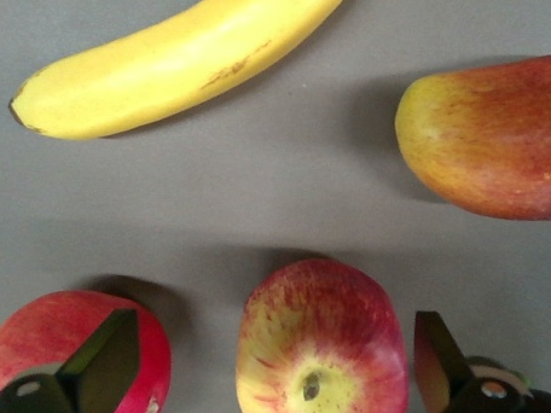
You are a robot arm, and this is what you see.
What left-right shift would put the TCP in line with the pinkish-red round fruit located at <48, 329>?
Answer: Left by 9.1 cm
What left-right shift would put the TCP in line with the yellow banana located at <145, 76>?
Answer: Left by 5.3 cm
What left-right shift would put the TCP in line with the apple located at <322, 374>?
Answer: Right by 1.6 cm
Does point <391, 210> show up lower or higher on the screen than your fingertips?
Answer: Higher
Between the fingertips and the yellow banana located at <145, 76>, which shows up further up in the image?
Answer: The yellow banana located at <145, 76>
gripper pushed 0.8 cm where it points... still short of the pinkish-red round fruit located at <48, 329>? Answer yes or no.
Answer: Yes
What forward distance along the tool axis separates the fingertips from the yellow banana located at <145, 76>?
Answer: 2.7 cm
